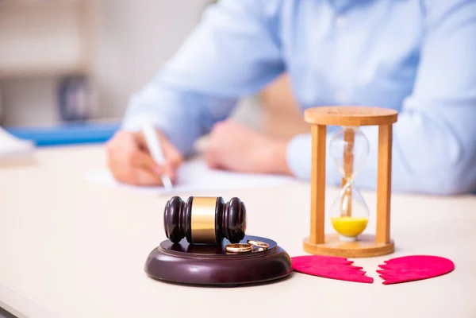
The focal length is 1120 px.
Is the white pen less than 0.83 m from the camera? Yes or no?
no

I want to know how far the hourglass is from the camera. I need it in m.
Close to 1.00 m.

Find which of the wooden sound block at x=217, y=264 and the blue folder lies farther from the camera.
the blue folder

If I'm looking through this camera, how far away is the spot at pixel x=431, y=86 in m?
Close to 1.26 m.

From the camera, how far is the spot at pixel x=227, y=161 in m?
It's about 1.44 m away.

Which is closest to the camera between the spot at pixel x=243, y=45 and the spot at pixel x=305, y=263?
That would be the spot at pixel x=305, y=263.

